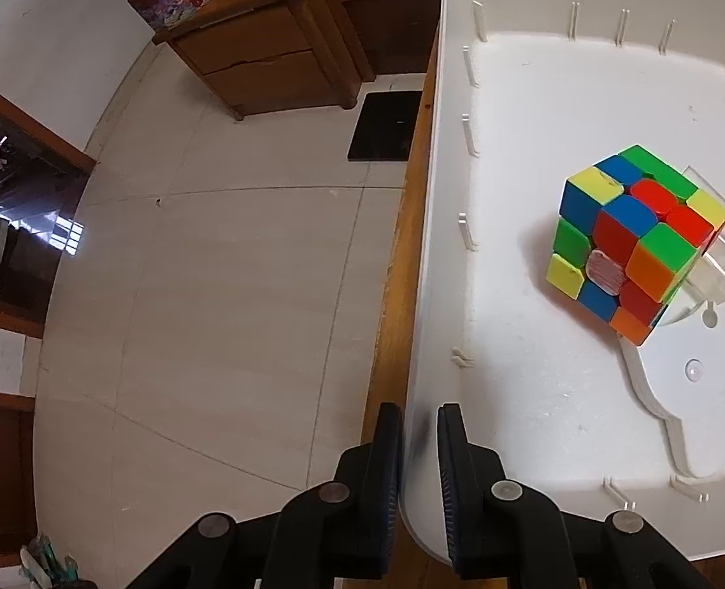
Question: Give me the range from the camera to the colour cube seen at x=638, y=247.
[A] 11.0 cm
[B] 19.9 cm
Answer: A

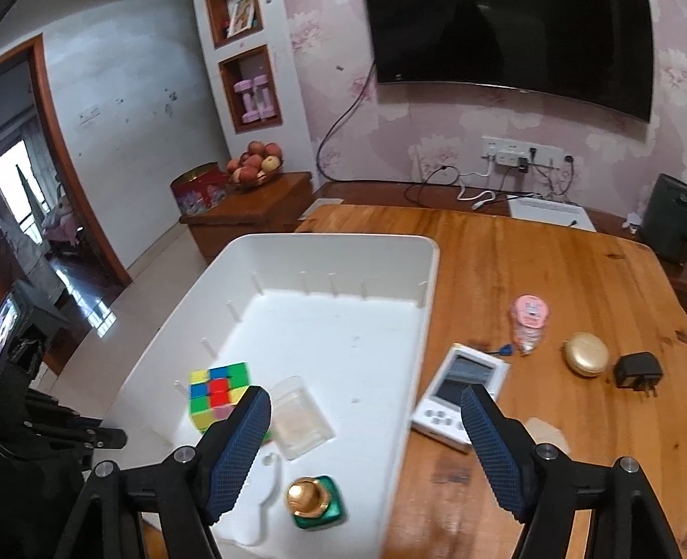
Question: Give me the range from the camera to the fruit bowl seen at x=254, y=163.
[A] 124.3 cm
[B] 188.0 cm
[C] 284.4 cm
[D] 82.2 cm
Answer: A

